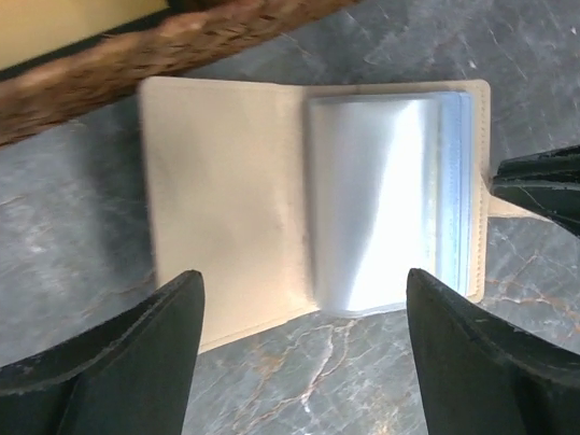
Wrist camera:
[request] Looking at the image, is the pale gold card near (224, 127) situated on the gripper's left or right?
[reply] left
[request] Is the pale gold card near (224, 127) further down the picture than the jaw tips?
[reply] no
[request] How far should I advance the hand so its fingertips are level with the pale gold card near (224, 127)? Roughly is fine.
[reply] 6 centimetres
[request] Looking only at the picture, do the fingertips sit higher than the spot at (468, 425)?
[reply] yes
